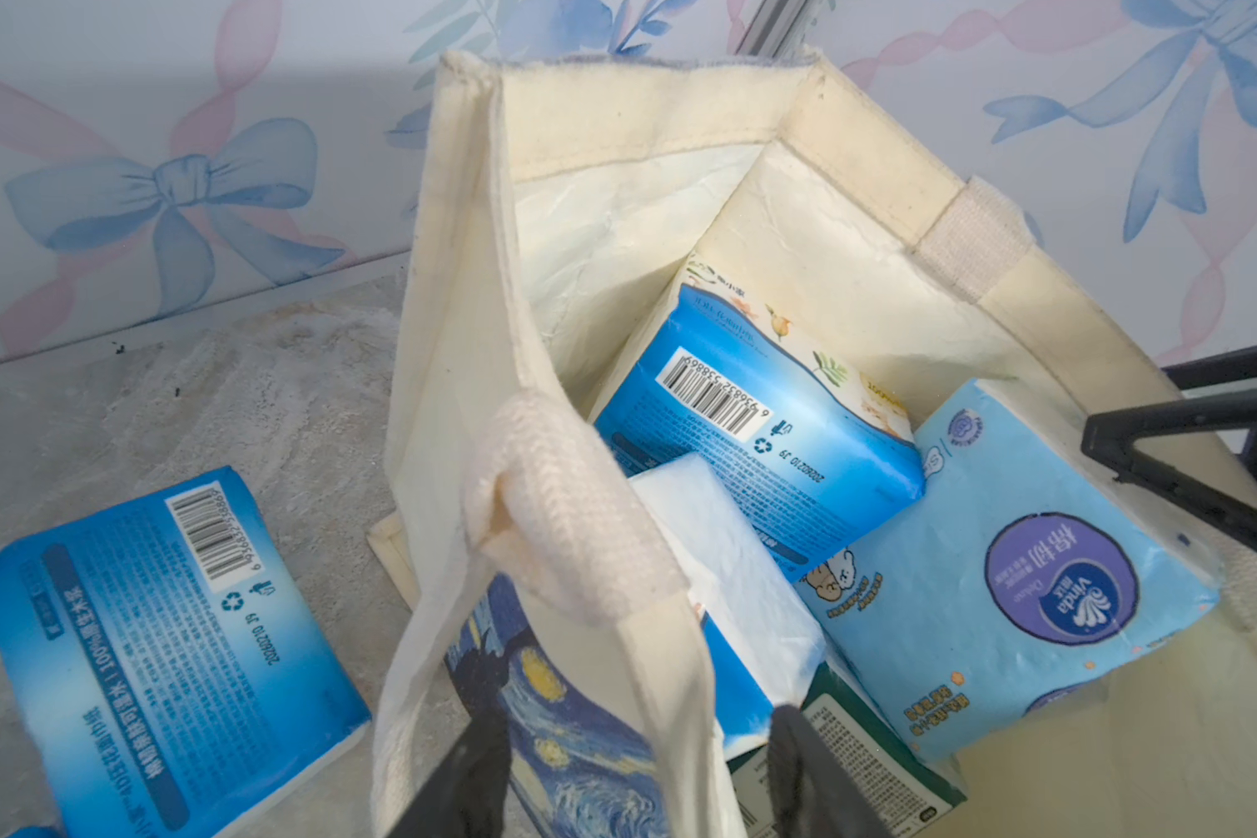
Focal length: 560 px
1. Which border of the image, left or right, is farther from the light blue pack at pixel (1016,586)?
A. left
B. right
A
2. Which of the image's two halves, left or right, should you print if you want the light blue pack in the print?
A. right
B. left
A
